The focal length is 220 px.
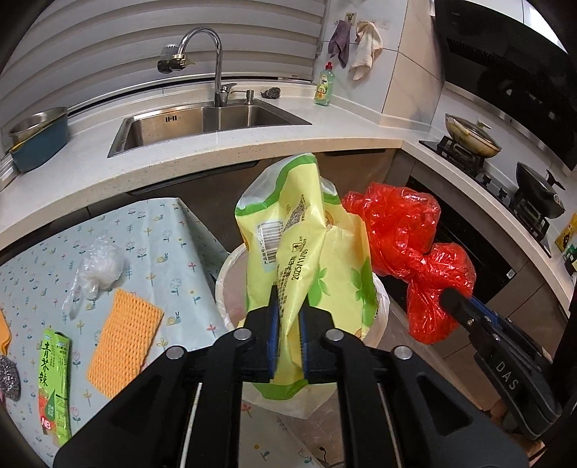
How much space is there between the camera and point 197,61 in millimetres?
668

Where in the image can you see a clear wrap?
(99, 268)

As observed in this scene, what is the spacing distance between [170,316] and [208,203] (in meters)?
0.326

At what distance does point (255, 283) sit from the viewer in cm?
12.9

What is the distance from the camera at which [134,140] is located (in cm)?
58.4

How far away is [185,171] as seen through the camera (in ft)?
1.294

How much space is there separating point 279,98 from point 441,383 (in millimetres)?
1113

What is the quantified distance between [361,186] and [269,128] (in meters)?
0.443

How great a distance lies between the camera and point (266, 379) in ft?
0.213

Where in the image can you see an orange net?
(124, 342)

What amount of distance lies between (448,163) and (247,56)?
0.974 metres

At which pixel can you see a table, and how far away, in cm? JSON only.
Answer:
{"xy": [173, 223], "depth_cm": 33.2}

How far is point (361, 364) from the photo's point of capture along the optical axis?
0.060 meters

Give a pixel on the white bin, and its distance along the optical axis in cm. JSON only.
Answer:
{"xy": [375, 331], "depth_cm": 27.4}

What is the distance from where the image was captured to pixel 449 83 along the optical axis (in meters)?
0.784

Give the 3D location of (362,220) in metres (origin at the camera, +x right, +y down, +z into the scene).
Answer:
(0.055, -0.009, 0.160)

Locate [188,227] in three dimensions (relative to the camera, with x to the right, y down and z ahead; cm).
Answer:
(-17.0, -1.0, 34.9)

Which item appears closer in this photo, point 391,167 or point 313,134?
point 313,134

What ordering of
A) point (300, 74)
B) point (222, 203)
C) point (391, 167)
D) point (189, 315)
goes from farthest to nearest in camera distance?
point (300, 74) → point (391, 167) → point (222, 203) → point (189, 315)

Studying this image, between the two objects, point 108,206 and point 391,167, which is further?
point 391,167

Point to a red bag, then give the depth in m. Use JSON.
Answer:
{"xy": [408, 230], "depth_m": 0.154}

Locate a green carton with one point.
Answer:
[54,385]

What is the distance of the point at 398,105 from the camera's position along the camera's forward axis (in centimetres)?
79.2
